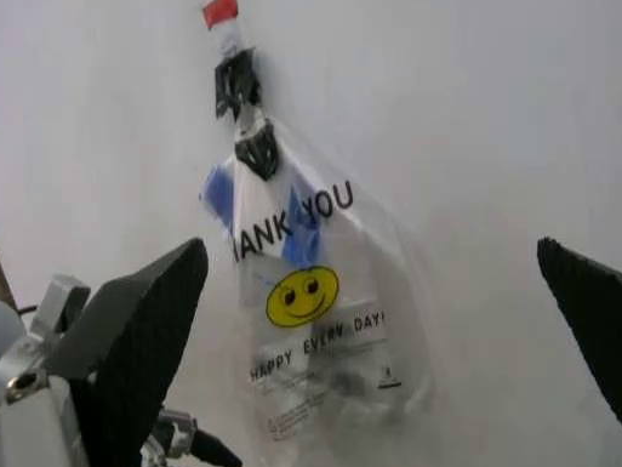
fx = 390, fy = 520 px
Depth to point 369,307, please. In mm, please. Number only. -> 554
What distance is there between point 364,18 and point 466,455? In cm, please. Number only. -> 47.0
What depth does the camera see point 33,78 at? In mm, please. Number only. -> 784
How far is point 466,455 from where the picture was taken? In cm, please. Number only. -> 54.8
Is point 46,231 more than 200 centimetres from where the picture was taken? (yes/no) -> No
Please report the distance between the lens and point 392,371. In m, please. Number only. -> 0.556
